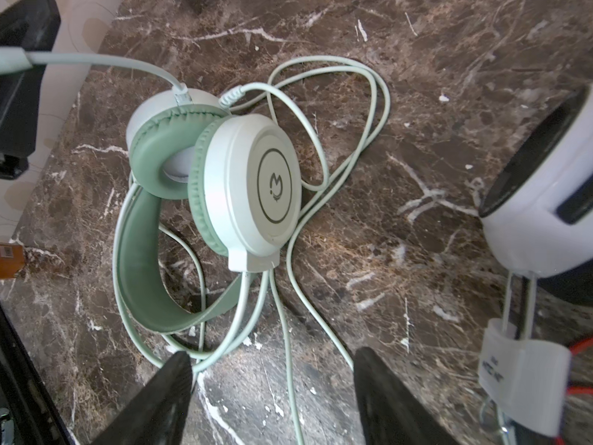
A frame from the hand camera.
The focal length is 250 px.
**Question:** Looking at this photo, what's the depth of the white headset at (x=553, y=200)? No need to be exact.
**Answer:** It's about 11 centimetres away.

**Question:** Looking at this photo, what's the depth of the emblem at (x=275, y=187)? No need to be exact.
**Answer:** It's about 17 centimetres away.

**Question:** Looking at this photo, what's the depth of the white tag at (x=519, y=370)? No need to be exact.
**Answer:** It's about 12 centimetres away.

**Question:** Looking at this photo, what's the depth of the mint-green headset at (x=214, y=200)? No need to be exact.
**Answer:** It's about 14 centimetres away.

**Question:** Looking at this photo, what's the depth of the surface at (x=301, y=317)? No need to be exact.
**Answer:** It's about 21 centimetres away.

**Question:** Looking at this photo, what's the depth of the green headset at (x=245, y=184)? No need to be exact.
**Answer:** It's about 14 centimetres away.

